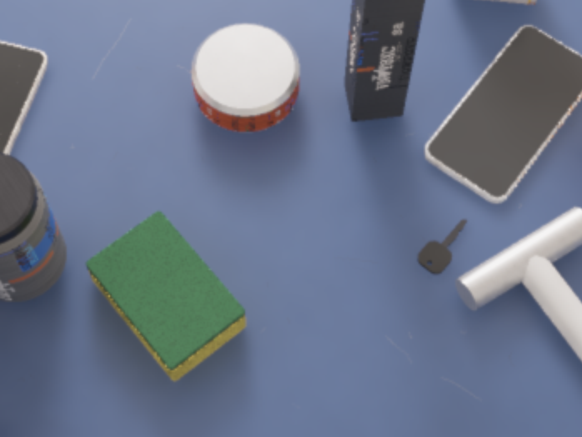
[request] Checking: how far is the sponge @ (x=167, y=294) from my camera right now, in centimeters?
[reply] 80.3 centimeters
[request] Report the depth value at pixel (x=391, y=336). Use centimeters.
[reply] 82.5 centimeters
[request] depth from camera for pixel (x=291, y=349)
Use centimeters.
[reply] 82.1 centimeters
